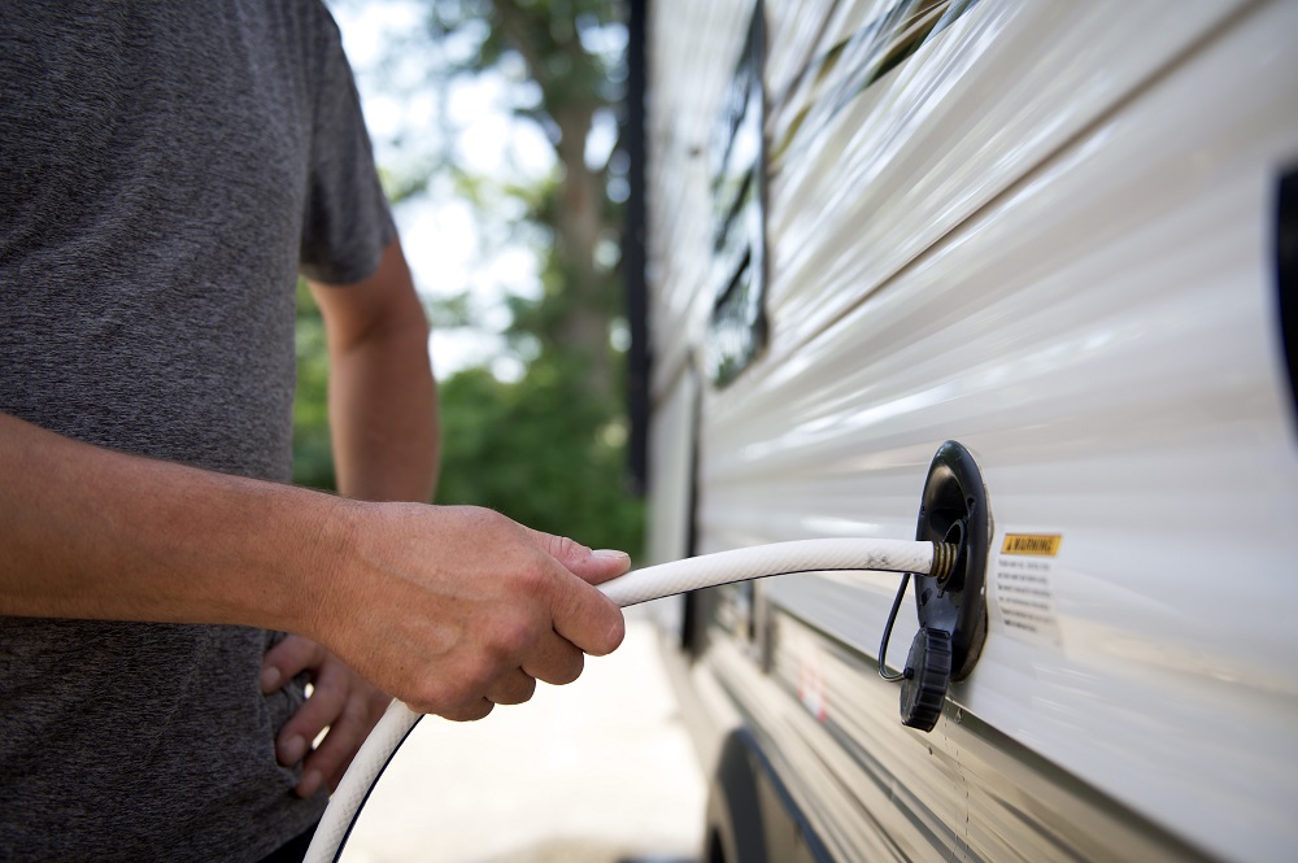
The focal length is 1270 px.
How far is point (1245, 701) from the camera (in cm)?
46.7
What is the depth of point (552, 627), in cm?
64.0
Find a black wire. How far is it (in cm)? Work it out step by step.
Position in the image: (889, 633)
Edges: (884, 679), (906, 572)
Span in the image = sqrt((906 - 884)**2 + (679 - 572)**2) = 109 px
Physical span ~ 5.8 cm
Distance from the camera = focal length * physical span / span in the image = 1270 * 5.8 / 109 = 67.6 cm
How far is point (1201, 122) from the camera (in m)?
0.487
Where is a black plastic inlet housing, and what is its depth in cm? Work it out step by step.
Position in the image: (953, 591)
Edges: (930, 728), (963, 448)
Span in the image = sqrt((963 - 930)**2 + (728 - 448)**2) = 282 px
Physical span ~ 14.1 cm
Distance from the camera = focal length * physical span / span in the image = 1270 * 14.1 / 282 = 63.5 cm
